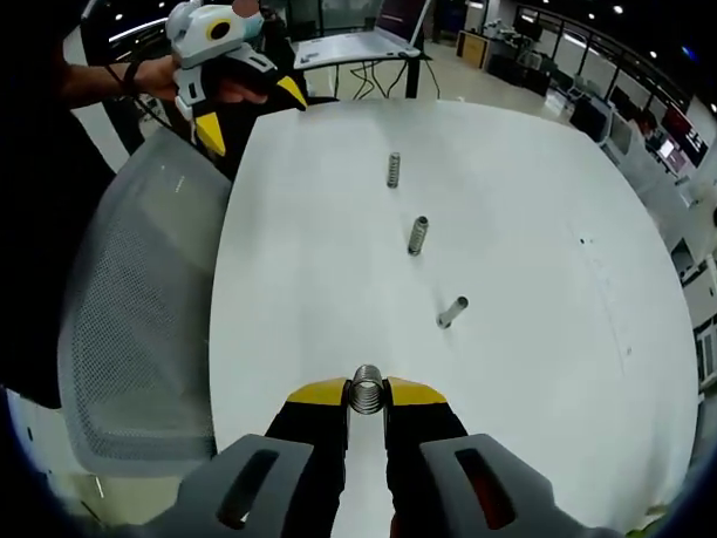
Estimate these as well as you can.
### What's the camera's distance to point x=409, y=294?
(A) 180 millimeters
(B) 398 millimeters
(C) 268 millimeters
C

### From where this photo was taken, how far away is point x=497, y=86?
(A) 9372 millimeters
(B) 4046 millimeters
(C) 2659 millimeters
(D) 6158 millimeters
C

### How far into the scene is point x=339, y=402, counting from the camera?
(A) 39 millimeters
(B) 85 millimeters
B

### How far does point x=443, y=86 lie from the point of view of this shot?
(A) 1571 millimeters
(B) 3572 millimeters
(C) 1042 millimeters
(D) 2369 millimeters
D

